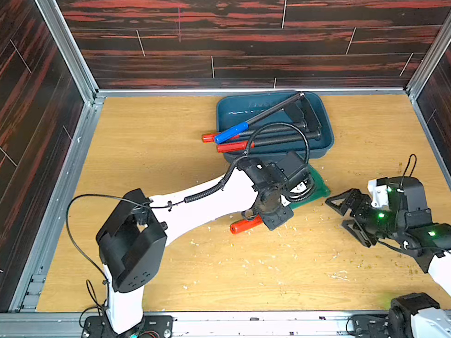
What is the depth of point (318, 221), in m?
0.928
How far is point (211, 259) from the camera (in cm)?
86.2
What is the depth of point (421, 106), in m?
1.252
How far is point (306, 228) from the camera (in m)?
0.918
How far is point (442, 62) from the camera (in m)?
1.101
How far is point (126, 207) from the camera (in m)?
0.482
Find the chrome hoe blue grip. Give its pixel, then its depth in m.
(233, 132), 0.978 m
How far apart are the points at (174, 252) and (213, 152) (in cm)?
29.0
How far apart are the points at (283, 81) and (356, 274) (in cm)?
68.3
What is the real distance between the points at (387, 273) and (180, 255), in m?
0.523
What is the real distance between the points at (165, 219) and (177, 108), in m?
0.757
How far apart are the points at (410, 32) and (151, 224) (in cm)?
98.8
